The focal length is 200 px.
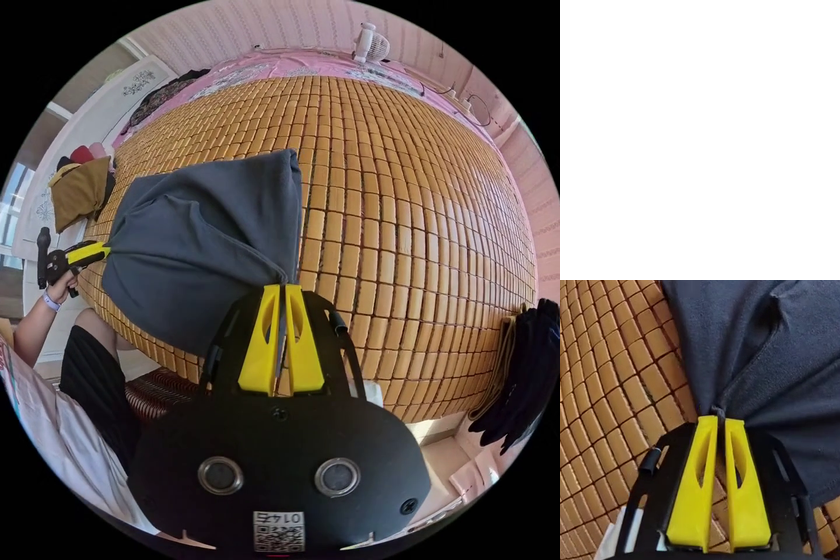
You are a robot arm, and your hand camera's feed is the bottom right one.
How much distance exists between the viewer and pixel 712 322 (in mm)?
193

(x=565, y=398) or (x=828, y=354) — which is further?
(x=565, y=398)

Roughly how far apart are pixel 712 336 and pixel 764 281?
0.303 feet

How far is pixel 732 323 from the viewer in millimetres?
188

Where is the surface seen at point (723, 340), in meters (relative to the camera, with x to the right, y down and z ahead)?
(0.022, -0.079, 0.187)

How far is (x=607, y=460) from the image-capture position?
219 millimetres

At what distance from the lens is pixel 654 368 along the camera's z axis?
0.213m

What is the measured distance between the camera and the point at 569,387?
0.245 m

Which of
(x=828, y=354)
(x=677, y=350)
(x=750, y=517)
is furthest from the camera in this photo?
(x=677, y=350)

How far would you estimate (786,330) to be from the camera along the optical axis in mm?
176

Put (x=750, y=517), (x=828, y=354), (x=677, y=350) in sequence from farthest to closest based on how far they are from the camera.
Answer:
(x=677, y=350)
(x=828, y=354)
(x=750, y=517)

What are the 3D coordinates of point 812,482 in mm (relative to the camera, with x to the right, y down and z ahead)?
(107, 61, 165)

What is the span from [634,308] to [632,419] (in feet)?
0.482

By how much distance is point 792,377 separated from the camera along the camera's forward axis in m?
0.169

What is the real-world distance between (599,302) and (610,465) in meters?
0.233

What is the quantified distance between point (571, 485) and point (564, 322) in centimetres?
25.5

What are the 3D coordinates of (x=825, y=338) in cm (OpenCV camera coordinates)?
(12.8, -8.5, 16.9)

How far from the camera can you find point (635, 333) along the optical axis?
8.89 inches

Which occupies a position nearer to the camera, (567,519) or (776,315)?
(776,315)

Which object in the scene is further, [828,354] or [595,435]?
[595,435]

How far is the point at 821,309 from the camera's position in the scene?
0.174 metres

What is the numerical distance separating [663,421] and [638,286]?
0.654ft

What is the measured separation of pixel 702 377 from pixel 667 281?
0.149 m
